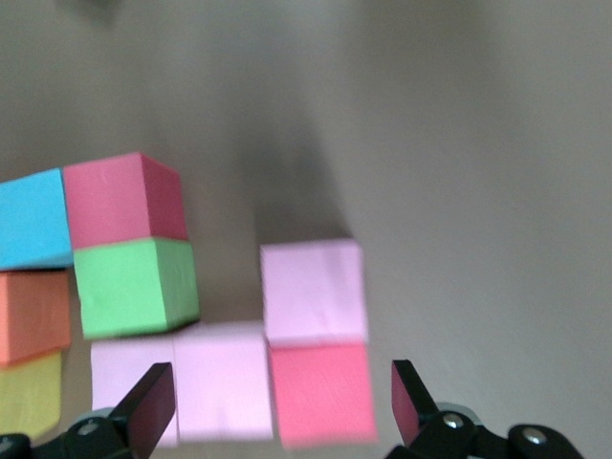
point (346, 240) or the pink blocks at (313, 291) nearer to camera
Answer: The pink blocks at (313, 291)
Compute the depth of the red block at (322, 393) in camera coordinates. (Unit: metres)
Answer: 0.227m
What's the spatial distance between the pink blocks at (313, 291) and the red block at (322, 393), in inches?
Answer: 2.5in
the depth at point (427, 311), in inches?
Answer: 11.2in
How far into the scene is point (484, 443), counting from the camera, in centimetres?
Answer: 9.9cm
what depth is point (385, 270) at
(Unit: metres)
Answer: 0.288m
